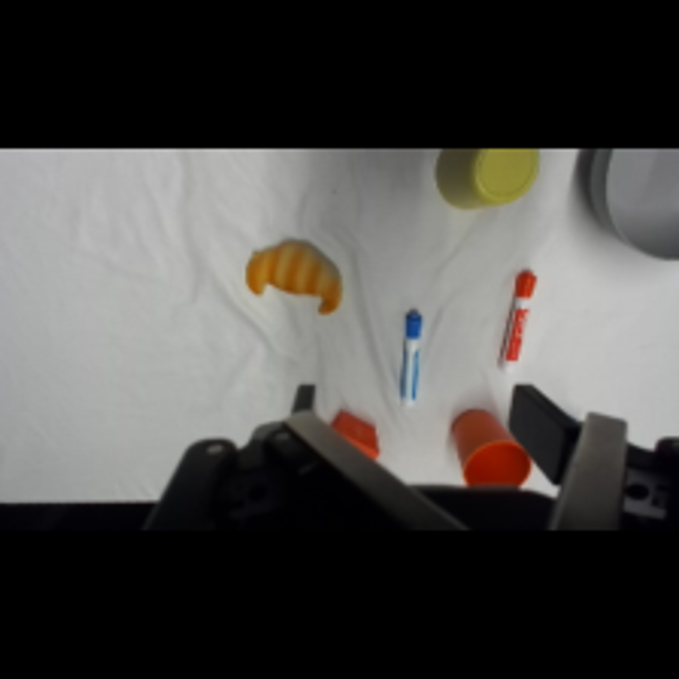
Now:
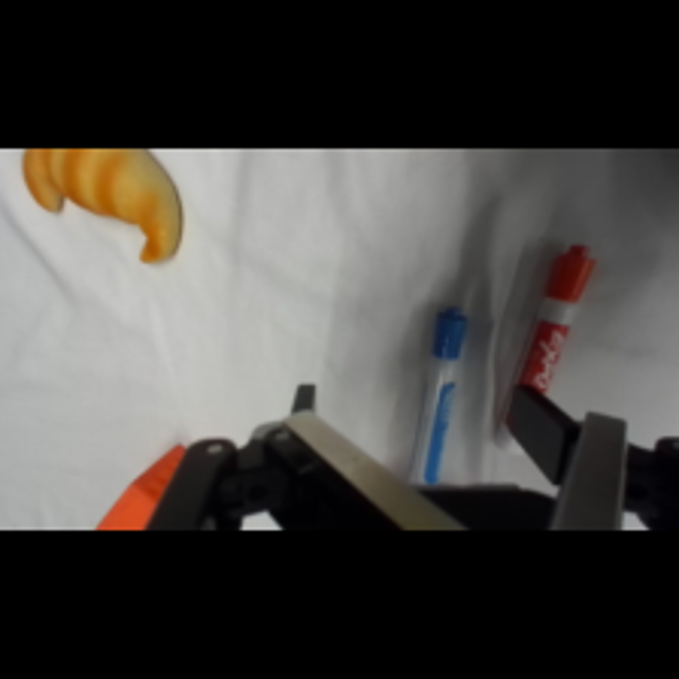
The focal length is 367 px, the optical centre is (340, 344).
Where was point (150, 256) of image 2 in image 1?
[324, 310]
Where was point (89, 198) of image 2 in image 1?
[299, 288]
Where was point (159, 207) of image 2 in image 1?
[334, 286]
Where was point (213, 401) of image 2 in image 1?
[360, 379]
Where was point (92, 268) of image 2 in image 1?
[283, 320]
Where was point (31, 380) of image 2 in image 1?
[241, 391]
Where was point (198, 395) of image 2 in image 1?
[351, 377]
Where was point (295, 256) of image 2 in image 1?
[404, 296]
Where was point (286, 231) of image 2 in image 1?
[398, 284]
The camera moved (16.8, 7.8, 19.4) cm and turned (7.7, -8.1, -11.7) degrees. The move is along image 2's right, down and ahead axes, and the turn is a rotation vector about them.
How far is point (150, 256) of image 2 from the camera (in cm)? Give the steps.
Match in image 1: (324, 310)
Lens distortion: small
With the camera's turn undone = (324, 310) rotated by (-7.7, 8.1, 11.7) degrees = (378, 362)
Disparity in x = 378 - 150 = 228 px
Pixels from centre = 378 - 340 = 38 px
Depth = (focal length · move right - pixels from centre · move ahead) / disparity = (367 · 16.8 - 38 · 19.4) / 228 = (6165.6 - 737.2) / 228 = 5428.4 / 228 = 23.8 cm
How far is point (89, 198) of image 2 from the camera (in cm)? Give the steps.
Match in image 1: (299, 288)
Lens distortion: small
With the camera's turn undone = (299, 288) rotated by (-7.7, 8.1, 11.7) degrees = (358, 336)
Disparity in x = 358 - 89 = 269 px
Pixels from centre = 358 - 340 = 18 px
Depth = (focal length · move right - pixels from centre · move ahead) / disparity = (367 · 16.8 - 18 · 19.4) / 269 = (6165.6 - 349.2) / 269 = 5816.4 / 269 = 21.6 cm
